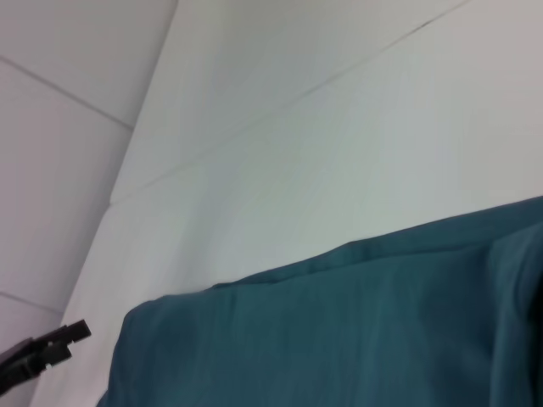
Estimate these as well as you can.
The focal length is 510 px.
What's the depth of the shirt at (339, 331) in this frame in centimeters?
34.2

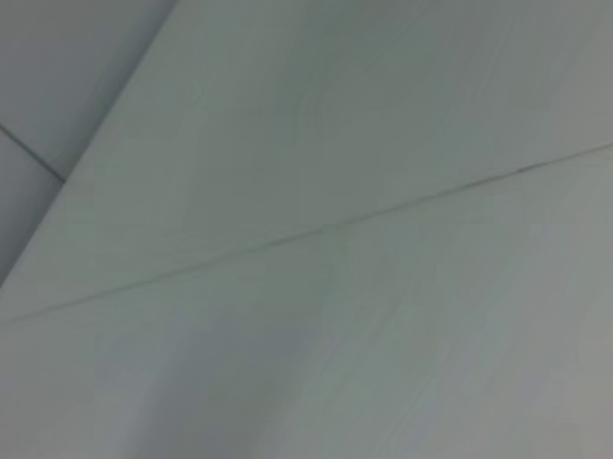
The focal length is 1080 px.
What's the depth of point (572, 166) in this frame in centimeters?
47.1

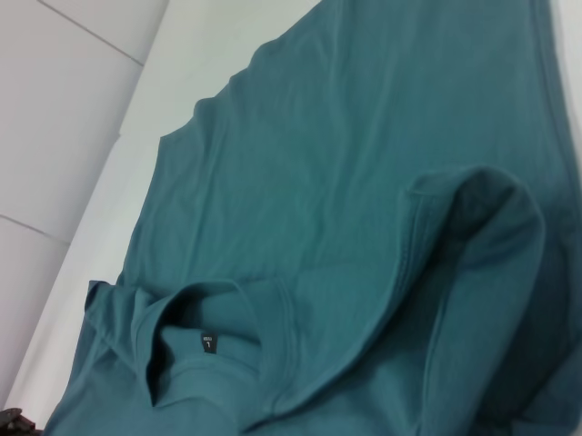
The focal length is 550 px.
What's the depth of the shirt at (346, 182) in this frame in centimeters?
36.6

